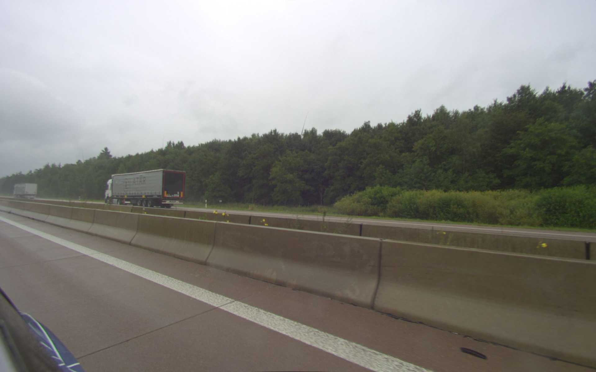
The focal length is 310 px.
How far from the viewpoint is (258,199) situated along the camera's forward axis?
67103 mm

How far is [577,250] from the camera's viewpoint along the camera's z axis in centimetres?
430

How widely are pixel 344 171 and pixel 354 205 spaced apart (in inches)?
1057

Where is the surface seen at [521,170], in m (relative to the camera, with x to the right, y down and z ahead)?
(25.10, -1.58, 34.11)

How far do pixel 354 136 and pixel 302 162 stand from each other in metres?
10.8

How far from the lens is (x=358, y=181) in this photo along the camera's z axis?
5453 cm

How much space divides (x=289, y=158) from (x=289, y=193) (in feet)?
21.9

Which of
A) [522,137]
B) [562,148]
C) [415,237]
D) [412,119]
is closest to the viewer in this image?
[415,237]

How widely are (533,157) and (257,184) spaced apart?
4438cm

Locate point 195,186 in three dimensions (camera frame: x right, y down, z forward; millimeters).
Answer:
(-10255, 116, 32306)

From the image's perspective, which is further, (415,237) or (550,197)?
(550,197)

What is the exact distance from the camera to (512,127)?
3731cm

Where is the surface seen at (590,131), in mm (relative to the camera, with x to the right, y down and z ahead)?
(34376, -5965, 35840)

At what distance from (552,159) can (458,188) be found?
909 centimetres

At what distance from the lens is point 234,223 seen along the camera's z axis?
9199 mm

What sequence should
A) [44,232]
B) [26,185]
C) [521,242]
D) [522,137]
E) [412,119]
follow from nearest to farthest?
[521,242] < [44,232] < [522,137] < [412,119] < [26,185]

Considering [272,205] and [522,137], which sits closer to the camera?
[522,137]

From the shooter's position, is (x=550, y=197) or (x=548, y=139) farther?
(x=548, y=139)

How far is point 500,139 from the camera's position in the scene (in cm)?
3780

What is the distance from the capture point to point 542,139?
109ft

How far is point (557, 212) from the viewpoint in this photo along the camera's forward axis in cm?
1975

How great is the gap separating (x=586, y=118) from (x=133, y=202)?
54.3 metres

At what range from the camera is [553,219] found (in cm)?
1968
